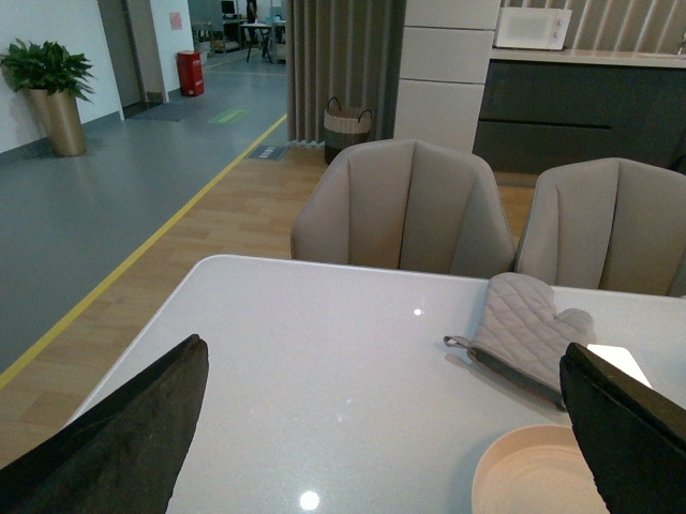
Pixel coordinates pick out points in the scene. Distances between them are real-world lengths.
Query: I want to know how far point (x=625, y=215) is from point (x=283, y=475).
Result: It's about 31.6 inches.
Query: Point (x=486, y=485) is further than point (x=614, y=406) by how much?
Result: I'd say 13.4 inches.
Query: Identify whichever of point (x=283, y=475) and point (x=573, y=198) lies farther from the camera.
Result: Point (x=573, y=198) is the more distant one.
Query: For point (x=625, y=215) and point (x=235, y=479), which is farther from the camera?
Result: Point (x=625, y=215) is more distant.
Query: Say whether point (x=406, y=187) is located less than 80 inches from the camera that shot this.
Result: yes
